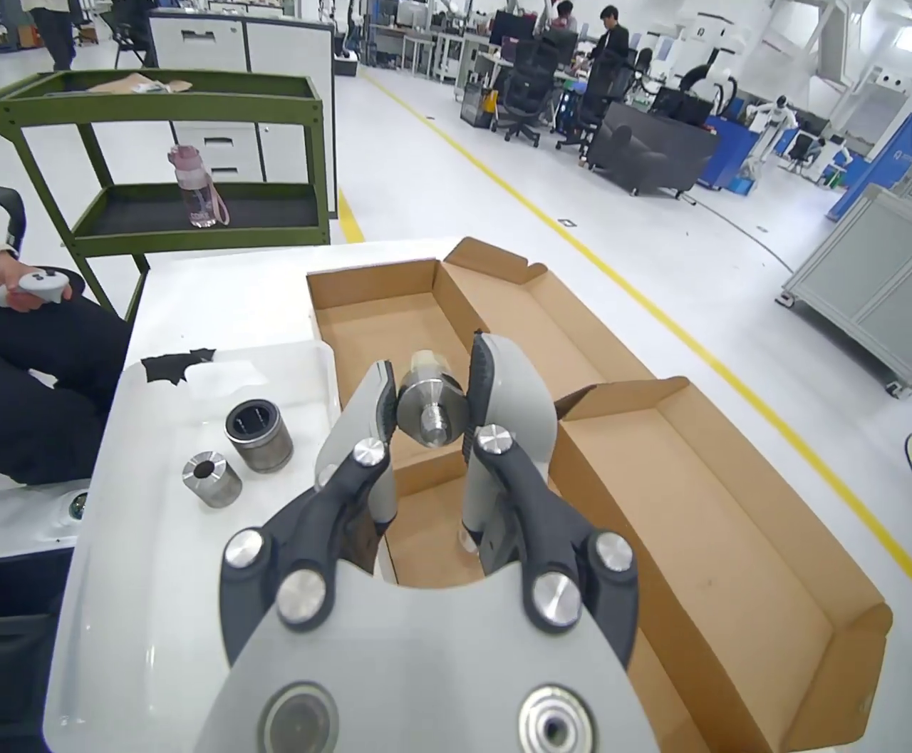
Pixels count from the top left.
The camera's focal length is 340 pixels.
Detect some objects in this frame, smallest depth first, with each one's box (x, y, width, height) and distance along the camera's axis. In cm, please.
white plastic tray: [44, 341, 296, 412]; 23.9 cm
brown cardboard box: [308, 239, 583, 514]; 26.4 cm
metal cylinder: [182, 451, 60, 57]; 31.9 cm
brown cardboard box: [387, 454, 323, 299]; 32.9 cm
black tape piece: [141, 349, 75, 37]; 33.1 cm
metal cylinder: [225, 399, 68, 74]; 35.9 cm
green utility cart: [0, 70, 329, 249]; 92.4 cm
pink water bottle: [168, 145, 60, 83]; 95.8 cm
white cabinet: [150, 9, 188, 208]; 132.8 cm
black office chair: [625, 48, 28, 46]; 285.2 cm
black office chair: [555, 55, 69, 101]; 305.0 cm
black office chair: [494, 41, 64, 107]; 342.4 cm
black office chair: [788, 133, 26, 40]; 396.4 cm

